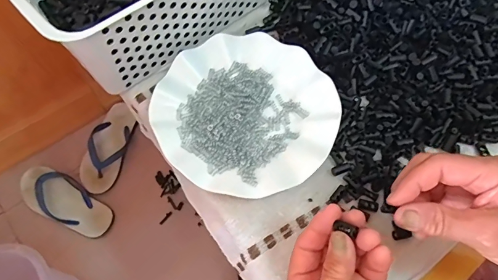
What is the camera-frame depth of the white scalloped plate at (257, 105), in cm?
37.3
